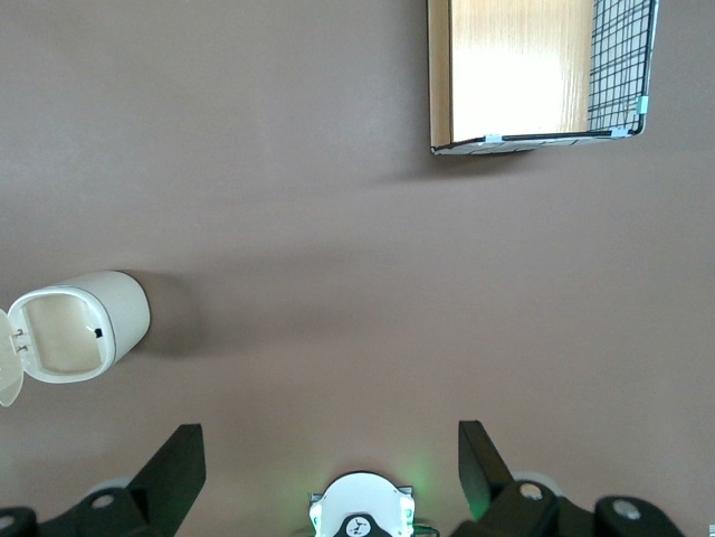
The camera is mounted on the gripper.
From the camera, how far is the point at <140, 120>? 631 millimeters
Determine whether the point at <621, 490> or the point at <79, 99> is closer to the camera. the point at <79, 99>
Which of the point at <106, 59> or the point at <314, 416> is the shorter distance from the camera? the point at <106, 59>
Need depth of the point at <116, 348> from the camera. 586 millimeters
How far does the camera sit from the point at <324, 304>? 697 millimeters
